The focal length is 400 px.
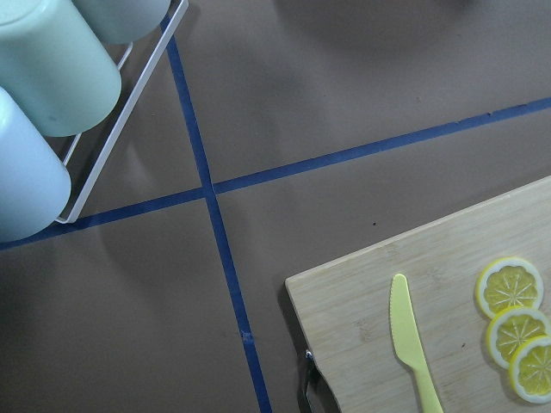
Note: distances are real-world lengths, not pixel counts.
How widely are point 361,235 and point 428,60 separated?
6.78 inches

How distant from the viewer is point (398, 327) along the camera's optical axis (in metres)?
0.34

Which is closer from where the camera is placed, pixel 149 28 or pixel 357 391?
pixel 149 28

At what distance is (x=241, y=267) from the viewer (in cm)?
35.5

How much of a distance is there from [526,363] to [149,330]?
0.33 meters

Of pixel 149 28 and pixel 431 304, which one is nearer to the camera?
pixel 149 28

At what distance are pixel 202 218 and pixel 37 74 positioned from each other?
0.17 m

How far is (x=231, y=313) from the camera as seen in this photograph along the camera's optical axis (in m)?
0.35

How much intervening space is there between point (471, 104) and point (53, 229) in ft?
1.28

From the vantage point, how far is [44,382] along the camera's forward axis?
0.35m

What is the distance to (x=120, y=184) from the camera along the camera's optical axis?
35.5 centimetres

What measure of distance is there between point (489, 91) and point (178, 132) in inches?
11.26

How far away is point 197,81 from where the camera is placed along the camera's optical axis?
0.36 metres

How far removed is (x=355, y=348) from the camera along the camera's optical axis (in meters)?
0.34

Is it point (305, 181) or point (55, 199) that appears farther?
point (305, 181)

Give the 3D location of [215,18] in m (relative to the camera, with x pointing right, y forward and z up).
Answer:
(-0.055, 0.363, 0.173)

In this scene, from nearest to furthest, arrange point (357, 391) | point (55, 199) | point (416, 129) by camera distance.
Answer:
point (55, 199) → point (357, 391) → point (416, 129)

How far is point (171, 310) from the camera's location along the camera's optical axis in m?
0.35

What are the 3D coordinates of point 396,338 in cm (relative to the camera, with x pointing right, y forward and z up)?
(10.3, 34.2, -11.1)

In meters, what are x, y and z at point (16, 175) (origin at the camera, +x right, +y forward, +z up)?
(-0.145, 0.223, 0.018)

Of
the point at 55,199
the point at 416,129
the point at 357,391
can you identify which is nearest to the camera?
the point at 55,199

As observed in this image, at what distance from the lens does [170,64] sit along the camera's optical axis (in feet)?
1.18

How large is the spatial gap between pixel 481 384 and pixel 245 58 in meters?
0.35
